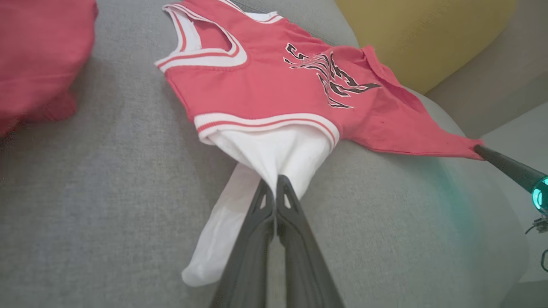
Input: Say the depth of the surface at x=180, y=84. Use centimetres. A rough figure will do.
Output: 14 cm.
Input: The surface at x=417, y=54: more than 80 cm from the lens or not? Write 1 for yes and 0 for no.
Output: 0
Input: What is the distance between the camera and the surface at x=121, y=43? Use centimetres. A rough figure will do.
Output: 17 cm.
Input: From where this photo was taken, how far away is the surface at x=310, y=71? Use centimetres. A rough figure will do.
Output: 22 cm.
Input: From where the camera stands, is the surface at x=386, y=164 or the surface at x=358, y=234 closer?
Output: The surface at x=358, y=234.
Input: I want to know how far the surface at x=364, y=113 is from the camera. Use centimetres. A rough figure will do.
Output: 26 cm.
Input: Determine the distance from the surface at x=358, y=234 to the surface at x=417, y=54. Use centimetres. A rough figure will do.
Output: 65 cm.
